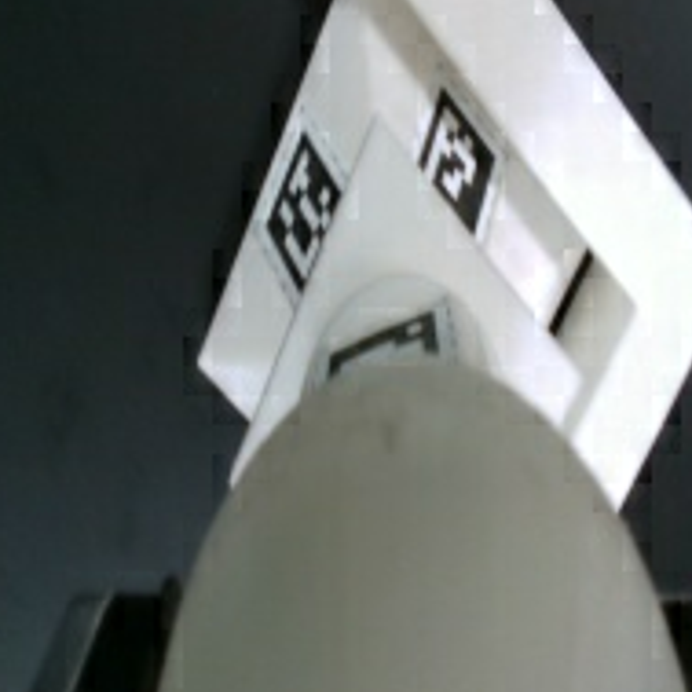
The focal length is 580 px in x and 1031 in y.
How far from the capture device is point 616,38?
0.17 m

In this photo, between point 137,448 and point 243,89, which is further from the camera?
point 137,448

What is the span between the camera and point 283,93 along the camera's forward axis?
0.585ft

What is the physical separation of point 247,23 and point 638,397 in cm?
13.1

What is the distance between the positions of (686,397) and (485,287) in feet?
0.38

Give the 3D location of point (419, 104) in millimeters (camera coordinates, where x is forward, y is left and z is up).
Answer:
(165, -21, 39)

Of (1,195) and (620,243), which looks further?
(1,195)

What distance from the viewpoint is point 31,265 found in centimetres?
18.8

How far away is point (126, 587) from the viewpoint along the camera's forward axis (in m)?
0.21

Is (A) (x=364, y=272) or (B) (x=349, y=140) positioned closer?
(A) (x=364, y=272)

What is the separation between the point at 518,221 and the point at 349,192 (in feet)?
0.24

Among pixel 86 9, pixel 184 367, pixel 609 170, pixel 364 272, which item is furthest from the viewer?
pixel 184 367

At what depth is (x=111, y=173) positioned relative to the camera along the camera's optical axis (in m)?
0.18

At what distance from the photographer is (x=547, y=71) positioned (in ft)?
0.49

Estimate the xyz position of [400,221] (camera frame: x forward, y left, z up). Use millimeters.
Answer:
(122, -12, 15)

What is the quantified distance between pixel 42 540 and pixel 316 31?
136 mm

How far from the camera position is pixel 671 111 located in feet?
0.59

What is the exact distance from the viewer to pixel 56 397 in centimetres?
19.6

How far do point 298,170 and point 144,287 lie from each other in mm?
57

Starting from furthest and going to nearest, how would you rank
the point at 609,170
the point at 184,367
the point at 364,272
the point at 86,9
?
the point at 184,367 → the point at 86,9 → the point at 609,170 → the point at 364,272

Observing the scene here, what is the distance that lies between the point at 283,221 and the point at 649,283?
0.10m

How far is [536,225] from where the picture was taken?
0.17 m

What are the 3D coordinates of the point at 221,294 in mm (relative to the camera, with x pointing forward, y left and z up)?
(190, 41, 9)
